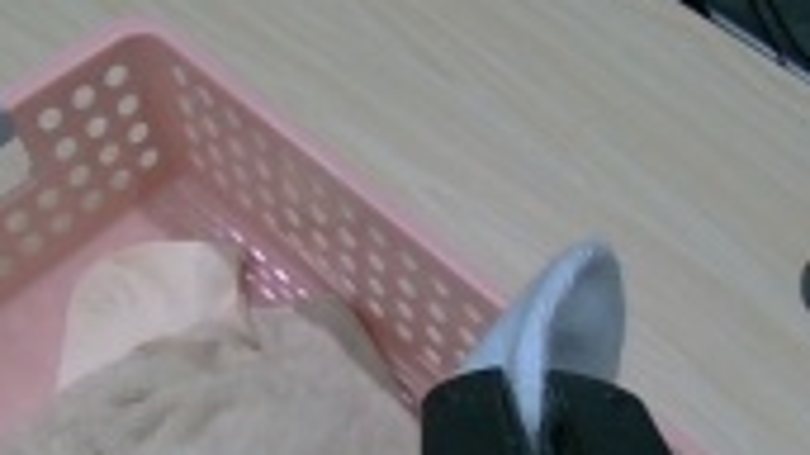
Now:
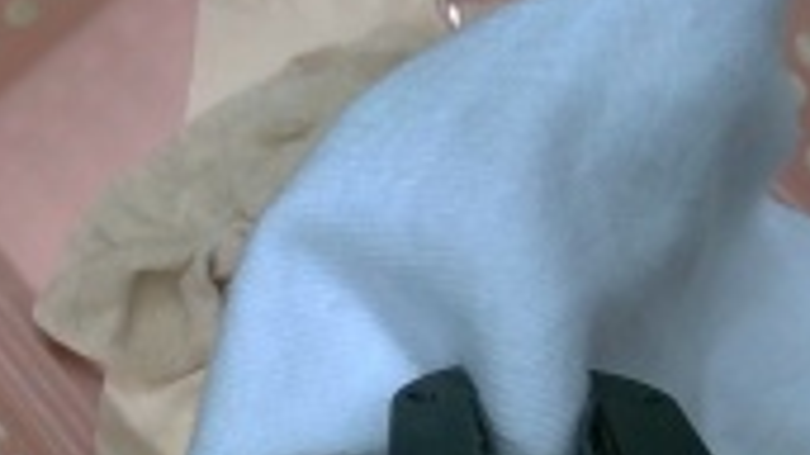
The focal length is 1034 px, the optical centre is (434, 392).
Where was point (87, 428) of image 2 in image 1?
out of view
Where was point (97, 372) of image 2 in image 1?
out of view
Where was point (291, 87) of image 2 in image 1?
[135, 366]
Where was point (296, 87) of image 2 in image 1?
[138, 366]
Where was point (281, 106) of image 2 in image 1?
[128, 379]
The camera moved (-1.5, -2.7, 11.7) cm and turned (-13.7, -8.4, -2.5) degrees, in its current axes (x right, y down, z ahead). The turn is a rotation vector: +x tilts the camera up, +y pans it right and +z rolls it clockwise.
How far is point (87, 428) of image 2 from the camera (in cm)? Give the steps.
In image 1: out of view, so can't triangulate
Estimated depth ≈ 27.2 cm
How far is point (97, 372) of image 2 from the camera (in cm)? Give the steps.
In image 1: out of view, so can't triangulate
Estimated depth ≈ 27.7 cm
